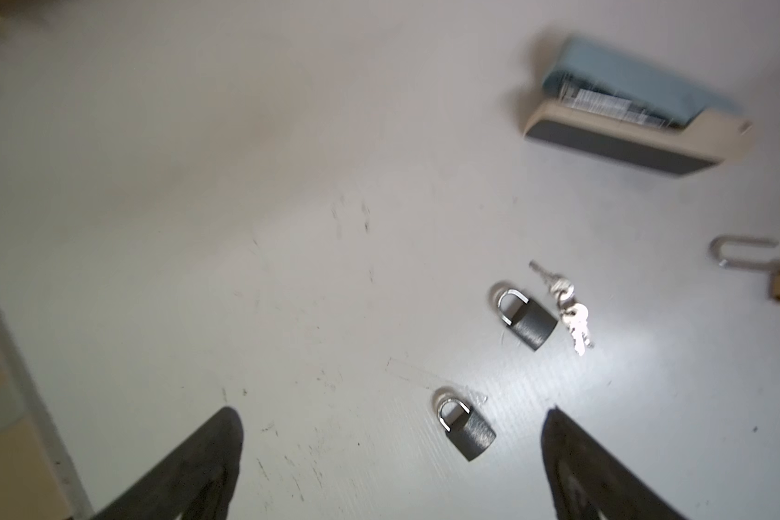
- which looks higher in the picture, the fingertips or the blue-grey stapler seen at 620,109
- The blue-grey stapler seen at 620,109.
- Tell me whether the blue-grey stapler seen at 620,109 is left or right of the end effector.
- Right.
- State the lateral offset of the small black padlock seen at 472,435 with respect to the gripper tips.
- 6.8 cm right.
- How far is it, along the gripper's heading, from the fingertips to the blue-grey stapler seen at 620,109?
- 18.6 cm.
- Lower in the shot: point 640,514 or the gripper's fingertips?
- Point 640,514.
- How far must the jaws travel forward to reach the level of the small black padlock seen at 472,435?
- 10.4 cm.
